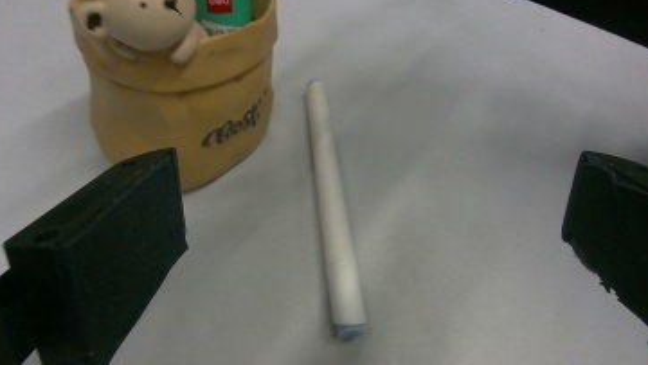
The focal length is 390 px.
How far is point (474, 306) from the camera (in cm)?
16.8
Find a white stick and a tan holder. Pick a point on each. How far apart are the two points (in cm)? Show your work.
White stick: pixel (346, 299), depth ≈ 14.9 cm
Tan holder: pixel (191, 108), depth ≈ 14.8 cm
Difference across the image ≈ 9.4 cm
Depth difference = 14.9 - 14.8 = 0.1 cm
Total distance = √(difference across the image² + depth difference²) = √(9.4² + 0.1²) = 9.4 cm
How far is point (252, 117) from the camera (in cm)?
17.9
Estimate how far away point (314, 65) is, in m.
0.265
